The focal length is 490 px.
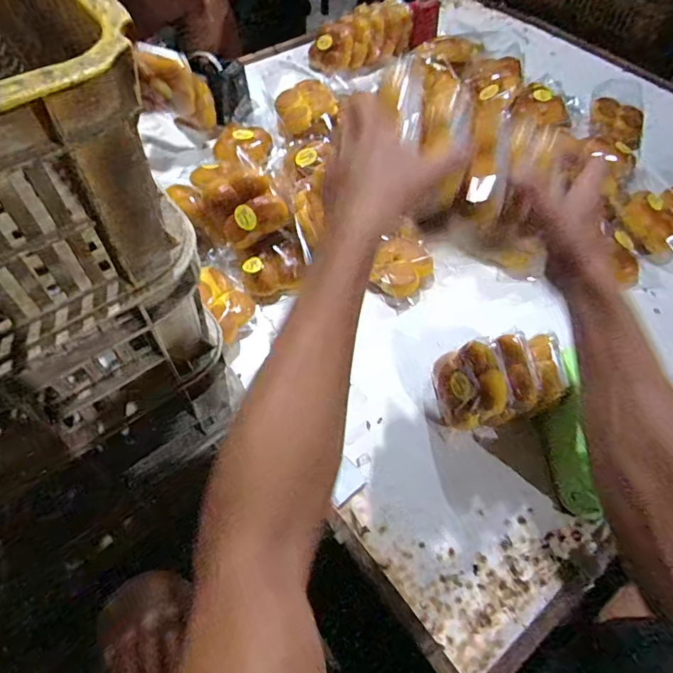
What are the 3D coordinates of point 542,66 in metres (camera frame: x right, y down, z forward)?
(0.551, -0.725, 1.309)

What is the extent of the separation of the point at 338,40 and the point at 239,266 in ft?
2.277

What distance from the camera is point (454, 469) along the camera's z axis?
651 mm

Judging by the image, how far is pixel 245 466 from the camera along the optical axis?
0.877 feet

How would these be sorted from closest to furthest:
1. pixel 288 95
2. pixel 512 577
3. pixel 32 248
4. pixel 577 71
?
pixel 32 248
pixel 512 577
pixel 288 95
pixel 577 71

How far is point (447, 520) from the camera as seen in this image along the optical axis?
61.9 centimetres

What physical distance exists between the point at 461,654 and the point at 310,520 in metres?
0.385

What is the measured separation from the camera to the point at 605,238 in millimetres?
849

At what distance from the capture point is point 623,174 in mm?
943

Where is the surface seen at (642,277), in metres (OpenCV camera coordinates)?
(0.517, -0.099, 0.823)

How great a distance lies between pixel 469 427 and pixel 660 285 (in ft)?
1.447

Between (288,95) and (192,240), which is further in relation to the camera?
(288,95)

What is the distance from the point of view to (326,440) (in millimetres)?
312

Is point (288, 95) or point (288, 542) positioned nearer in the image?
point (288, 542)

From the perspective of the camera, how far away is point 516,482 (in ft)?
2.106

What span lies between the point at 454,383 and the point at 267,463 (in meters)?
0.419

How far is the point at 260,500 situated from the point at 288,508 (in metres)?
0.020

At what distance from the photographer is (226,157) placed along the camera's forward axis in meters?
0.927

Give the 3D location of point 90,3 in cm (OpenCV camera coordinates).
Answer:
(-12.0, -16.3, 23.8)

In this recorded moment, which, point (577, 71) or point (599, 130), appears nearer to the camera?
point (599, 130)

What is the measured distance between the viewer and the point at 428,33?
1.280 m

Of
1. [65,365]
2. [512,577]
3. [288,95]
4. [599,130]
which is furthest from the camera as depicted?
[599,130]

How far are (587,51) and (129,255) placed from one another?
140.0cm
